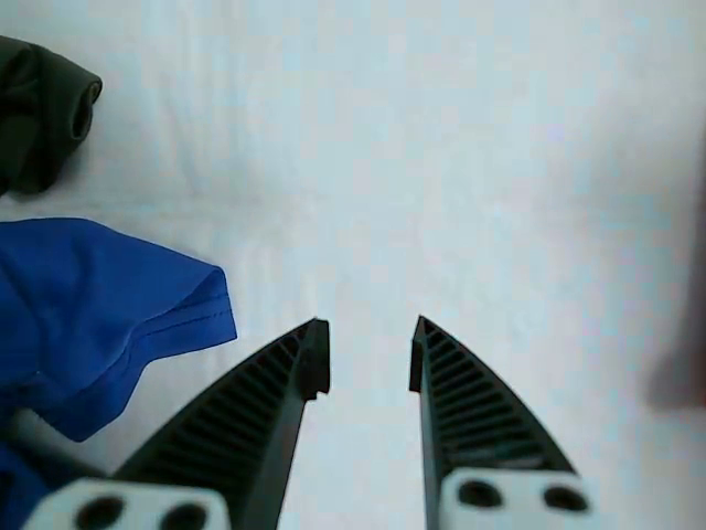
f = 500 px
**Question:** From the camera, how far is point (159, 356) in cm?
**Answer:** Along the camera's viewing axis, point (159, 356) is 20.1 cm out.

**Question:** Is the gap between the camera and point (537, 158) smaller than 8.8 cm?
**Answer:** no

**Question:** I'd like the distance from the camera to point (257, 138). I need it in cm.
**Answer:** The camera depth at point (257, 138) is 18.7 cm.

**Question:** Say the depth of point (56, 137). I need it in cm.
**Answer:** Looking through the camera, point (56, 137) is about 16.3 cm away.

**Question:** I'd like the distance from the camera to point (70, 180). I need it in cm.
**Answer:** The camera is separated from point (70, 180) by 19.3 cm.

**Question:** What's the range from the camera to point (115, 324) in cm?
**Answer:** The depth of point (115, 324) is 16.8 cm.

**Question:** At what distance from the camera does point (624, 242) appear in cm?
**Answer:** The camera's distance to point (624, 242) comes out to 18.8 cm.

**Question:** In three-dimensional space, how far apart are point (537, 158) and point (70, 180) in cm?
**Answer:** Straight-line distance, point (537, 158) to point (70, 180): 17.7 cm.

